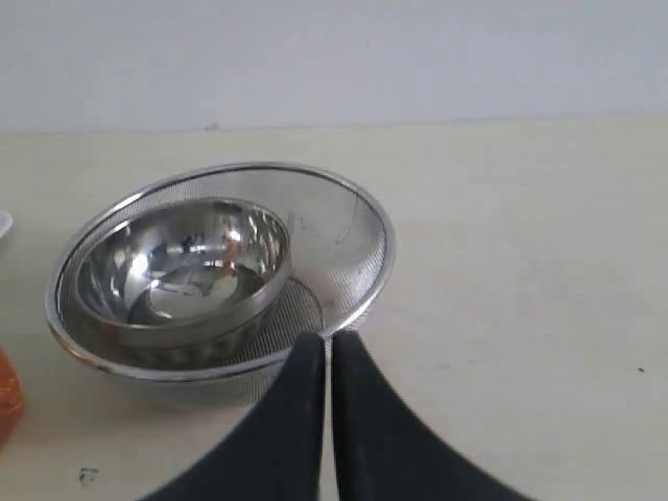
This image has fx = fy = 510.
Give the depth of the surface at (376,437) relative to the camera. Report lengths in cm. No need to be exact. 7 cm.
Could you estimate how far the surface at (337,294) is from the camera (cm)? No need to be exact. 34 cm.
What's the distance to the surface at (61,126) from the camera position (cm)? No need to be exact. 65 cm.
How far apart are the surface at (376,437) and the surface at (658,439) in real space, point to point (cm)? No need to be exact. 25 cm.
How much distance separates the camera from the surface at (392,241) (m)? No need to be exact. 0.30 m.
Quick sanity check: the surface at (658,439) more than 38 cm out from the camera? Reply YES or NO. NO.
